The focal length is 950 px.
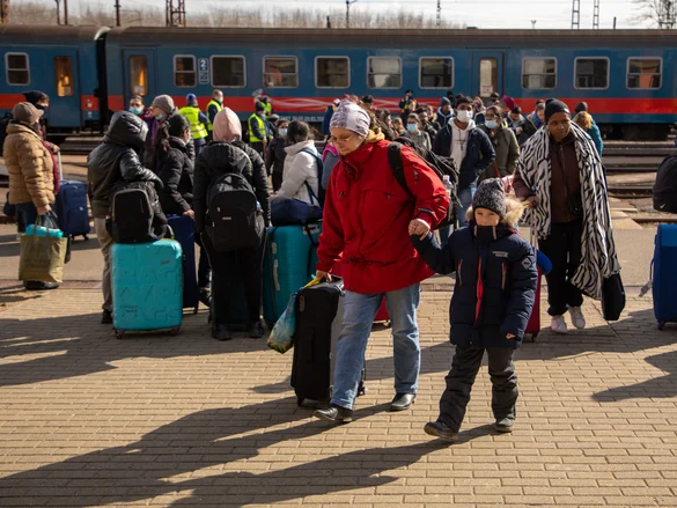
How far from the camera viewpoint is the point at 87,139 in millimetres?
29915

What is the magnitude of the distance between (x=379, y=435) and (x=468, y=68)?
21.3 metres

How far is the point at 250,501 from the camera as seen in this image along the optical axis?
456cm

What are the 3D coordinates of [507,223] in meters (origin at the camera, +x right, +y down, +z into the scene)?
(0.93, -0.16, 5.21)

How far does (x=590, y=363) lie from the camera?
6798 mm

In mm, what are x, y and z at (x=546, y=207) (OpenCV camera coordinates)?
(1611, -358, 7343)

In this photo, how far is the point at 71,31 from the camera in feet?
87.6

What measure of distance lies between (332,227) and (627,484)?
228 centimetres

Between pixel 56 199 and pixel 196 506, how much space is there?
7768mm

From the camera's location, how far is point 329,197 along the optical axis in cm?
585

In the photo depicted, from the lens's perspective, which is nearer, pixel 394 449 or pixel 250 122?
pixel 394 449

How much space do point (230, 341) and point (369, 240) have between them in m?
2.44

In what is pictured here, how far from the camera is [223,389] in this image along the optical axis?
6362mm

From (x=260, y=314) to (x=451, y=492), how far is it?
11.9ft

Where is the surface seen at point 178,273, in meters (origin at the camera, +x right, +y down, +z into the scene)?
(-1.27, 0.16, 7.59)

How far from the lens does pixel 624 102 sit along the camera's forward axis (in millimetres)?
25622

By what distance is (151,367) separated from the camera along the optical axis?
6885 mm

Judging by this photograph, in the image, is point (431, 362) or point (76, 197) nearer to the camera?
point (431, 362)

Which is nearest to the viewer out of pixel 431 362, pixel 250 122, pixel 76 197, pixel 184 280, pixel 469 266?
pixel 469 266

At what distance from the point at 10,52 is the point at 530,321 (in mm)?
22737

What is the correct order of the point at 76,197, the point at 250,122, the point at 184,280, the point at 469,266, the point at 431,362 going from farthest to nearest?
the point at 250,122
the point at 76,197
the point at 184,280
the point at 431,362
the point at 469,266

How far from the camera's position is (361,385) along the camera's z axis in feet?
20.2

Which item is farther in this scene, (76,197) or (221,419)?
(76,197)
